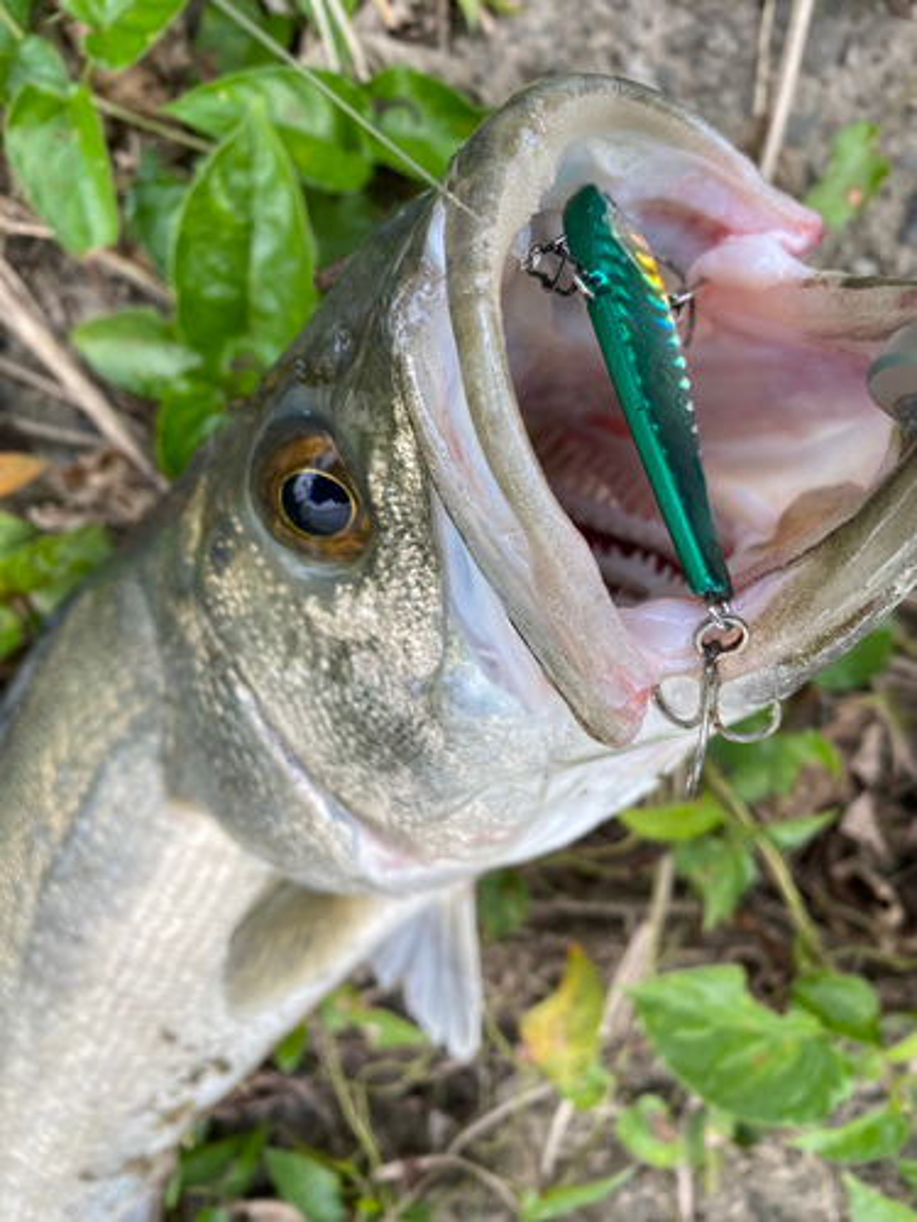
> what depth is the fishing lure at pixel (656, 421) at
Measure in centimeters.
17.9
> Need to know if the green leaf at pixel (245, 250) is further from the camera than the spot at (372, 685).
yes
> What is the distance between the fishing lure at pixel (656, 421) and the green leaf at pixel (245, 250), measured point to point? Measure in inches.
5.2
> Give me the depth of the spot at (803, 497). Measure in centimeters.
19.4
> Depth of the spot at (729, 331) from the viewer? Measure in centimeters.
20.1
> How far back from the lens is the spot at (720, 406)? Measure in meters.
0.206
